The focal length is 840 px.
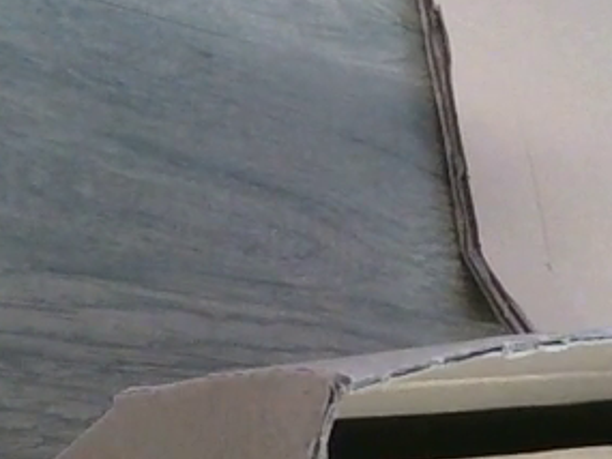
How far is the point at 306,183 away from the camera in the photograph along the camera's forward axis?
41.1 centimetres

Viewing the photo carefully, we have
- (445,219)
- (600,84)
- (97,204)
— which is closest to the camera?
(97,204)

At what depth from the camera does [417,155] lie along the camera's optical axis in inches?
18.25

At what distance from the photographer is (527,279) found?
450 mm

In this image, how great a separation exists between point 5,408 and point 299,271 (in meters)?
0.149

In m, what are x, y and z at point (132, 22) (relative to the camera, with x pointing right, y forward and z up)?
(-0.081, 0.394, 0.095)

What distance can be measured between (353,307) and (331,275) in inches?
0.71

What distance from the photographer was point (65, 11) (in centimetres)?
37.5

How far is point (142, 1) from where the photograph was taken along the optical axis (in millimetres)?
402

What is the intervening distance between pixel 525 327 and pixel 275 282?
13.0cm

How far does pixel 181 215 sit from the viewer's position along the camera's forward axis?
14.38 inches

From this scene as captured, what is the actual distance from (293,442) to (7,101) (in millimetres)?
284

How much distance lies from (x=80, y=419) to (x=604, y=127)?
1.314 feet

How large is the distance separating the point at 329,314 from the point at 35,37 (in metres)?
0.178

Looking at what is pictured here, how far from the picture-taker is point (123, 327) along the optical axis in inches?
12.93

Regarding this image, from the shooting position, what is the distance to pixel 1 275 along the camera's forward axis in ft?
1.017

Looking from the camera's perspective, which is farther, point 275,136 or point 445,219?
point 445,219

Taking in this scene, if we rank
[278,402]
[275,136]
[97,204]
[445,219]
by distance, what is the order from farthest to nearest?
[445,219] → [275,136] → [97,204] → [278,402]

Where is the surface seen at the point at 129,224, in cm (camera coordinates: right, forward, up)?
(-7.4, 34.9, 0.2)

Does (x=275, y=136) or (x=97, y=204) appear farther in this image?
(x=275, y=136)

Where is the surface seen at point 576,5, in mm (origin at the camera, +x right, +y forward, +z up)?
(184, 602, 153)

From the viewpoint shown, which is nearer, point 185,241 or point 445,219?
point 185,241

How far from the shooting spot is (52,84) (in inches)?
14.02
